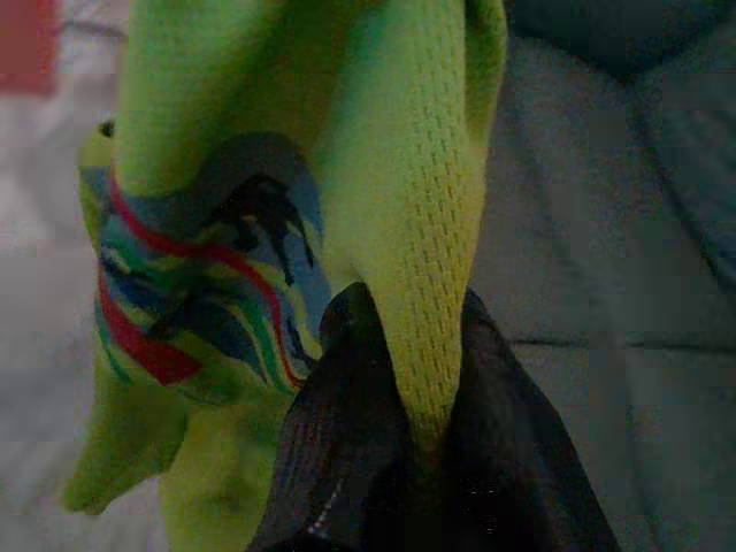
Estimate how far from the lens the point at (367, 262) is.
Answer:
6.8 cm
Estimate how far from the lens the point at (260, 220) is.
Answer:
11.7 cm
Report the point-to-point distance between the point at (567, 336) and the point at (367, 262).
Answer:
46.4 cm
